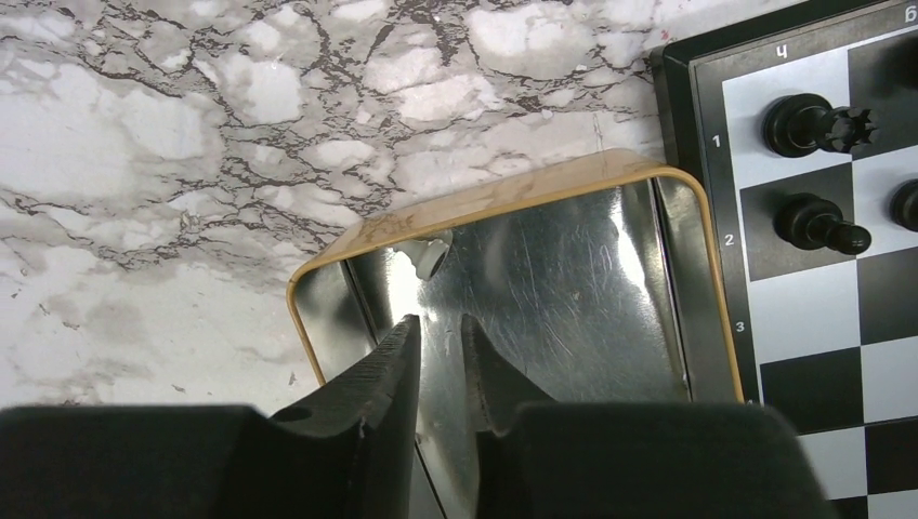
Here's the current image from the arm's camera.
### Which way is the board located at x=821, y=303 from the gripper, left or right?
Easy: right.

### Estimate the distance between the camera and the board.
Estimated at 15.1 cm.

